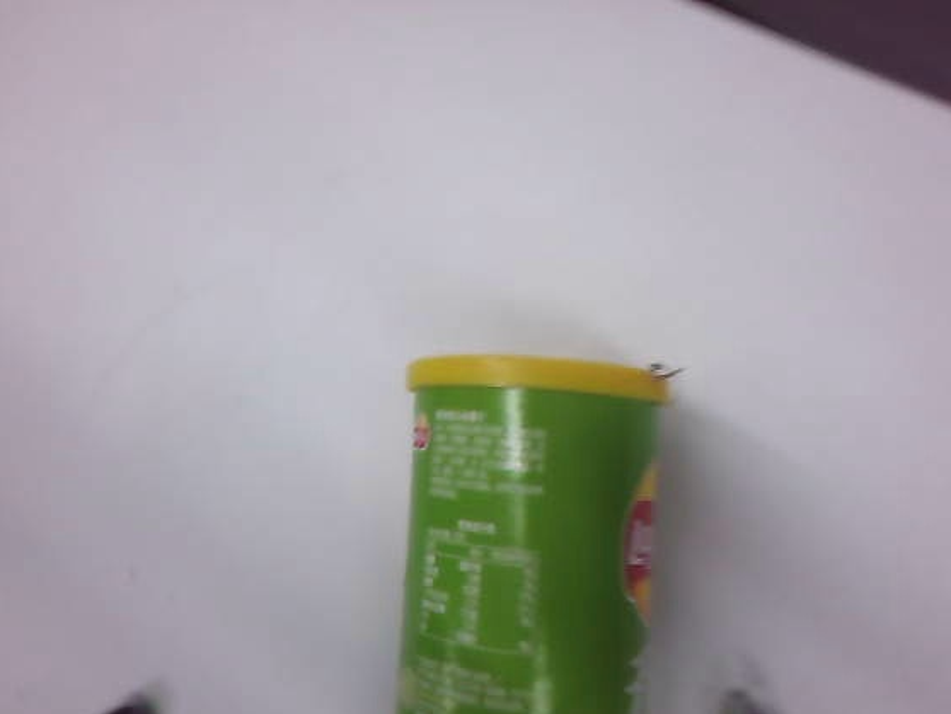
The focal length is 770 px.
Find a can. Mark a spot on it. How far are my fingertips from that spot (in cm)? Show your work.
Where the fingertips would meet: at (424, 708), depth: about 9.6 cm
Can: at (534, 450), depth: about 18.2 cm
Forward = object depth - fingertip depth = 18.2 - 9.6 = 8.6 cm
Right of the fingertips: about 1.8 cm
Down from the fingertips: about -2.7 cm
Total distance = sqrt(forward^2 + right^2 + down^2) = sqrt(8.6^2 + 1.8^2 + (-2.7)^2) = 9.2 cm
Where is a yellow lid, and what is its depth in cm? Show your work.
Position in the image: (455, 370)
Opposite edges: (408, 369), (666, 383)
Apparent span = sqrt((666 - 408)^2 + (383 - 369)^2) = 258 px
True span: about 6.7 cm
Depth = focal length * true span / apparent span = 770 * 6.7 / 258 = 20.0 cm
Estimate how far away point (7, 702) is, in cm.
27.4
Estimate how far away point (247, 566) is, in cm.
26.4
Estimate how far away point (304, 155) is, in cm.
27.9
